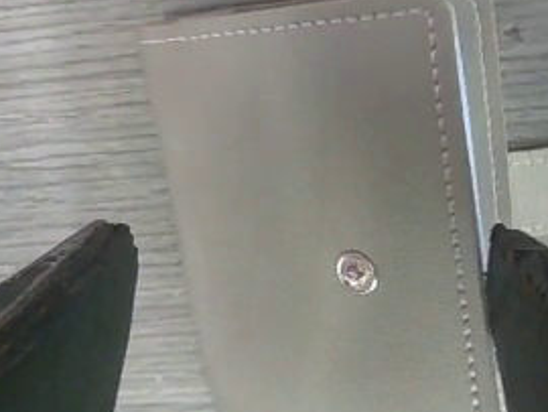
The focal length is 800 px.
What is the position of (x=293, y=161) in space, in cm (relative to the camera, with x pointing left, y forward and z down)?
(-0.4, 16.5, -0.9)

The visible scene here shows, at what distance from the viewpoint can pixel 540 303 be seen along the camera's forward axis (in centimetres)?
11.6

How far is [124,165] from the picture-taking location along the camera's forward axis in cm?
19.6

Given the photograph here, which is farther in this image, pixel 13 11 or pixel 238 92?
pixel 13 11

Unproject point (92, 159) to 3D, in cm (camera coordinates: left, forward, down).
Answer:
(4.4, 19.7, -1.2)

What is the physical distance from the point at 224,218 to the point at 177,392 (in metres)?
0.061

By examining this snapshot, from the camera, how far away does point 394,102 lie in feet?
0.493

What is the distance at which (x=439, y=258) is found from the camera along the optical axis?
0.510ft

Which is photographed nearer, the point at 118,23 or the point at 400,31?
the point at 400,31

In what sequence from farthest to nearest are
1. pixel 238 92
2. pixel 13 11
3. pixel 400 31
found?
pixel 13 11
pixel 238 92
pixel 400 31

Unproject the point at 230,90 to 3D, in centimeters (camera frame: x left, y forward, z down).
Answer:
(0.9, 16.7, -2.4)

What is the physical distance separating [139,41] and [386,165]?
0.214 ft

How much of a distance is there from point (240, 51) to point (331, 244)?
0.044 meters

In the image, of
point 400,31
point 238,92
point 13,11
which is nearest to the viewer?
point 400,31

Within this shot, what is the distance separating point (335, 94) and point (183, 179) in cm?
4.3

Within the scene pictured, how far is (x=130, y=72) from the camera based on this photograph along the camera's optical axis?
189mm

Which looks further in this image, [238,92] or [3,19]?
[3,19]

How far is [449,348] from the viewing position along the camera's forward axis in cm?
16.0

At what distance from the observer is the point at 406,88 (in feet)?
0.486

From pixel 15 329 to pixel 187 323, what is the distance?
111mm

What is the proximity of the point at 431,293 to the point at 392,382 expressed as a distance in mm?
23

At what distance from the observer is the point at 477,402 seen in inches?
6.33

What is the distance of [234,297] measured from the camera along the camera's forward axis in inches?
7.22
